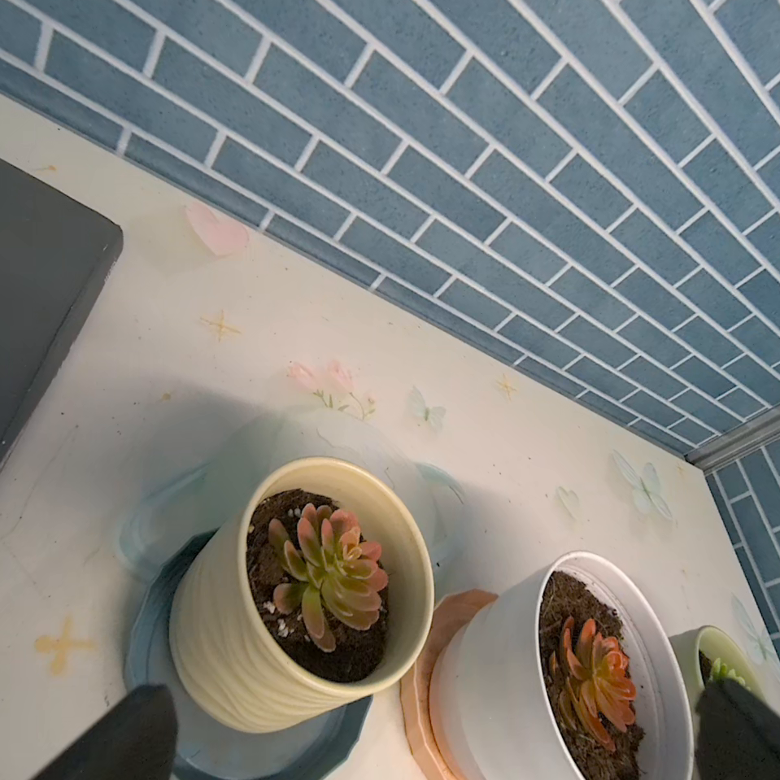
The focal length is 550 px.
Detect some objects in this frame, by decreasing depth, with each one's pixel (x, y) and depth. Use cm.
green plant pot: [711, 642]; 44.0 cm
succulent plant: [598, 683]; 30.1 cm
succulent plant: [332, 569]; 25.4 cm
cream ribbed plant pot: [224, 655]; 23.3 cm

